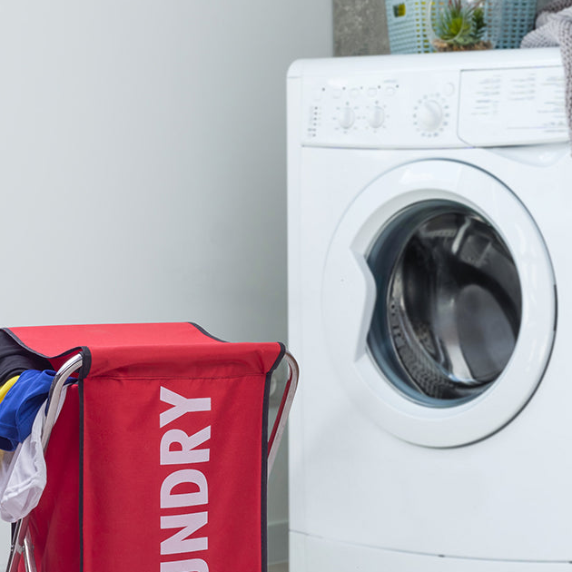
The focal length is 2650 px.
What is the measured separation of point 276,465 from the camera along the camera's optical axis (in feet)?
18.8

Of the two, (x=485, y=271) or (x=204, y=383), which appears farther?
(x=485, y=271)

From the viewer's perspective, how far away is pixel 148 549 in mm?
3115

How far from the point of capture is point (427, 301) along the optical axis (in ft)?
15.5

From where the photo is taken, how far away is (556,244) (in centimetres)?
434

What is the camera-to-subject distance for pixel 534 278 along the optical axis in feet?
14.3

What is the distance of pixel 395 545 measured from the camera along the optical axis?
4.73 meters

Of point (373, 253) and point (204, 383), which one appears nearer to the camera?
point (204, 383)

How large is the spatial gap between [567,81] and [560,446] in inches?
23.8

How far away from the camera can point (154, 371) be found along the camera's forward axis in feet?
10.1

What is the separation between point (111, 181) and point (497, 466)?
3.57 feet

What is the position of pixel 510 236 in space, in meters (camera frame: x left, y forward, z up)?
(-0.37, 4.38, 0.08)

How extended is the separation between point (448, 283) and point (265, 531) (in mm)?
1518

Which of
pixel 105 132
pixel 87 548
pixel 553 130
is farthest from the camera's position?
pixel 105 132

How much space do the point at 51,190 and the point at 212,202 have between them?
1.93 feet

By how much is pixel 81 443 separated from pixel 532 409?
152 centimetres

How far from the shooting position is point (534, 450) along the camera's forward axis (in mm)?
4423

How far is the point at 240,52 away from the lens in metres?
5.58

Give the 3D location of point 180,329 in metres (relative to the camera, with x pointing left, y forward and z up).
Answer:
(0.14, 3.56, -0.06)

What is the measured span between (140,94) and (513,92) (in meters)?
1.06

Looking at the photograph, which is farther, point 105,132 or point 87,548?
point 105,132

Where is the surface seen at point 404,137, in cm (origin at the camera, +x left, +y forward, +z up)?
(-21, 462, 26)

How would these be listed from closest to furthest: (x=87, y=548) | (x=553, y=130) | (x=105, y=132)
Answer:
(x=87, y=548) → (x=553, y=130) → (x=105, y=132)
